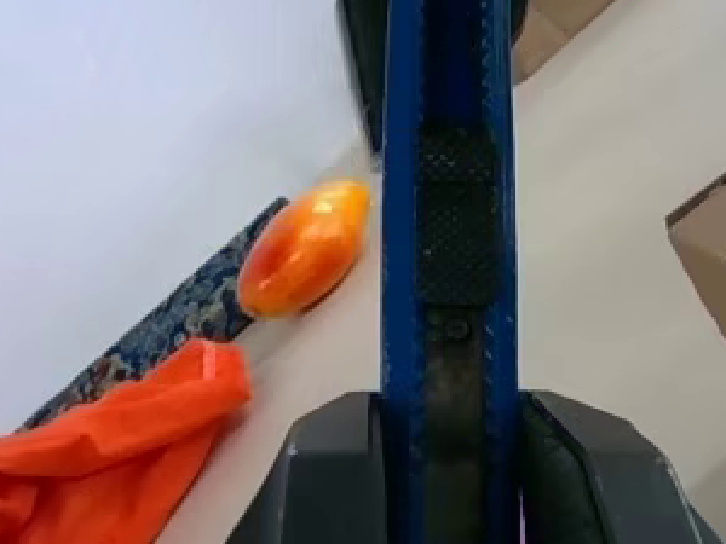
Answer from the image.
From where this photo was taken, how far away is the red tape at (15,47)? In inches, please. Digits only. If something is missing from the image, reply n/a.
n/a

What is the distance between the point at (504,201) and the point at (252,192), measured point to point? In inches, please. Digits only.
28.3

What is the distance between the camera and the blue cutter at (446,240)? In inches, please. Digits only. If something is missing from the image, reply n/a.
3.9

